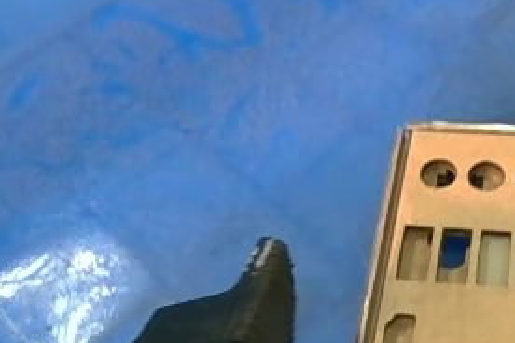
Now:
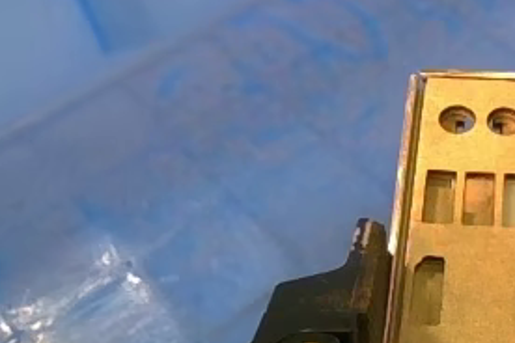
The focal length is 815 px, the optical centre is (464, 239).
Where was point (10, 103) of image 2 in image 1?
out of view
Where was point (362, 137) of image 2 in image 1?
[232, 132]
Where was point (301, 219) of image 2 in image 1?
[164, 228]
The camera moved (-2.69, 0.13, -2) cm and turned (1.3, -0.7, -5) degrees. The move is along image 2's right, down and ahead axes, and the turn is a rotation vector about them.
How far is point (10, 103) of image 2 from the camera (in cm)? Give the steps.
Match in image 1: out of view, so can't triangulate
Depth by eye ≈ 23.9 cm
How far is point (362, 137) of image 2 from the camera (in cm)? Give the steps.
Match in image 1: (232, 132)
Lens distortion: small
Corrected for the turn = (232, 132) rotated by (-1.3, 0.7, 5) degrees = (253, 132)
Disparity in x = 253 − 362 = -109 px
Pixels from centre = 253 − 464 = -211 px
Depth = (focal length × move right − pixels from centre × move ahead) ÷ disparity = (815 × (-2.69) − (-211) × (-2)) ÷ (-109) = (-2192.35 − 422) ÷ (-109) = -2614.35 ÷ (-109) = 24.0 cm
